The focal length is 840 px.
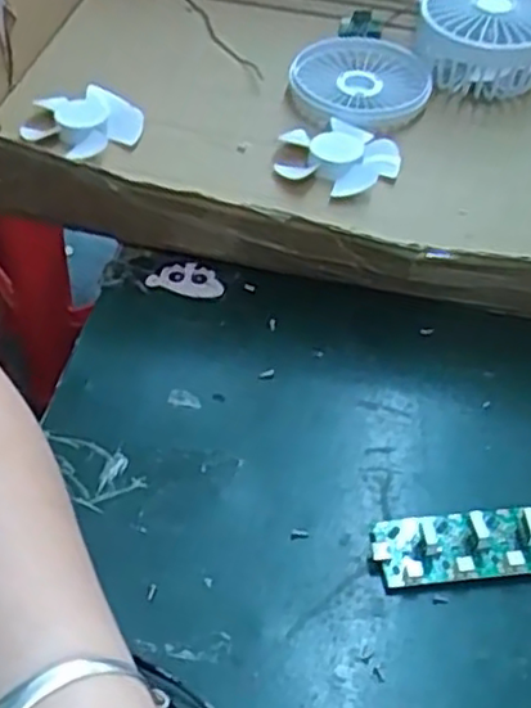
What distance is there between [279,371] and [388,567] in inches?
4.59

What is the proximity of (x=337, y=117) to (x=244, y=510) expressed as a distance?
29.0 centimetres

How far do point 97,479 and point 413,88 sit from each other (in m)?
0.349

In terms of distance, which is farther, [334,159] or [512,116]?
[512,116]

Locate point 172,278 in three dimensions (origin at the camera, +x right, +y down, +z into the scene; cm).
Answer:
(-4.9, -3.9, 44.9)

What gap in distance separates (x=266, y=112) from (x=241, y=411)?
26.0cm

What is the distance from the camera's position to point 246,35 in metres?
0.603

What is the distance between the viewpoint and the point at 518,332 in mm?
428

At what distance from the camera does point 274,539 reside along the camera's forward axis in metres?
0.334

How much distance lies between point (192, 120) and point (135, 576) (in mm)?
313

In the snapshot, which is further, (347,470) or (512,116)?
(512,116)

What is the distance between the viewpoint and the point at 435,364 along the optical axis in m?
0.413

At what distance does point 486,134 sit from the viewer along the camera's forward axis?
57.0 centimetres

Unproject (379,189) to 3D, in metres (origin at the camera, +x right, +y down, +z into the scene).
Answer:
(0.066, -0.094, 0.518)

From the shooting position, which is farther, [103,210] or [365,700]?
[103,210]

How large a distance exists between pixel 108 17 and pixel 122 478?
15.90 inches

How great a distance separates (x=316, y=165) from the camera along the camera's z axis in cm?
50.5

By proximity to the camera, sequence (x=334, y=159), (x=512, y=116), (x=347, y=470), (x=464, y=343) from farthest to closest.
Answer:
(x=512, y=116), (x=334, y=159), (x=464, y=343), (x=347, y=470)

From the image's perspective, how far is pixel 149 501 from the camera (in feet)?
1.135

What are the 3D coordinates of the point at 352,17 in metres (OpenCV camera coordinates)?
(0.059, -0.230, 0.631)

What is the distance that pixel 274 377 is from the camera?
0.401m

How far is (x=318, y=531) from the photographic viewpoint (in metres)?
0.339

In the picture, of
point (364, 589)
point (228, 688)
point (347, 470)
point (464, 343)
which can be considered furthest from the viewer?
point (464, 343)
